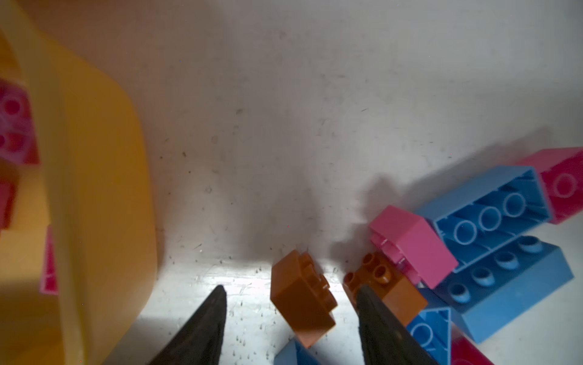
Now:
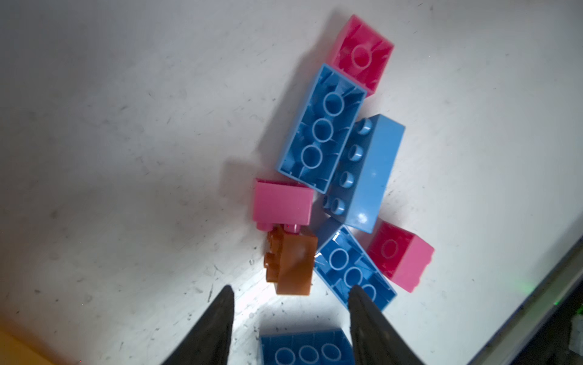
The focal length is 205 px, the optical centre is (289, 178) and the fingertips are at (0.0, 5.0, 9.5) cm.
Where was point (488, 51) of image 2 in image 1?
out of view
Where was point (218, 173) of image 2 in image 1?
[366, 178]
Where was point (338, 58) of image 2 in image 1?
[546, 172]
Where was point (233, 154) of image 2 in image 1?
[389, 173]
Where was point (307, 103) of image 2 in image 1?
[494, 188]
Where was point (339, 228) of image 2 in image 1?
[439, 309]
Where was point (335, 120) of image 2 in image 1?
[504, 219]
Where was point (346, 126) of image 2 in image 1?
[512, 232]
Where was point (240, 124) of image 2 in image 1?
[410, 155]
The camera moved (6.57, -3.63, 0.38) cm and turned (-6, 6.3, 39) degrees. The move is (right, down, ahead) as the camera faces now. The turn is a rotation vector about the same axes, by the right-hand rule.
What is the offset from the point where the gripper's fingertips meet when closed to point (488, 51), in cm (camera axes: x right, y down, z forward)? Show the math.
In image 1: out of view, so can't triangulate
Estimated depth: about 17.0 cm
Right of the camera: about 16.6 cm
Down from the camera: about -9.9 cm
Offset = (right, down, depth) - fingertips = (16.6, -9.9, 17.0) - (0.0, 5.0, 9.5) = (16.6, -14.9, 7.5) cm
Between the fingers? no
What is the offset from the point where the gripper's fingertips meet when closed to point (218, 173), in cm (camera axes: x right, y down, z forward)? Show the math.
In image 1: (366, 178)
Lens distortion: small
With the camera's turn undone = (366, 178) rotated by (6, -6.3, -39) degrees = (320, 118)
Shift in x = 320 - 218 = 102 px
Pixels from centre = 320 - 289 = 31 px
Depth = (focal length * move right - pixels from centre * move ahead) / shift = (205 * 6.57 - 31 * 0.38) / 102 = (1346.85 - 11.78) / 102 = 1335.07 / 102 = 13.1 cm
Right of the camera = (x - centre x) * depth / focal length = (218 - 289) * 13.1 / 205 = -4.5 cm
Down from the camera = (y - centre y) * depth / focal length = (173 - 178) * 13.1 / 205 = -0.3 cm
Offset = (right, down, depth) - fingertips = (-4.5, -0.3, 13.1) - (0.0, 5.0, 9.5) = (-4.5, -5.3, 3.6) cm
Between the fingers? no
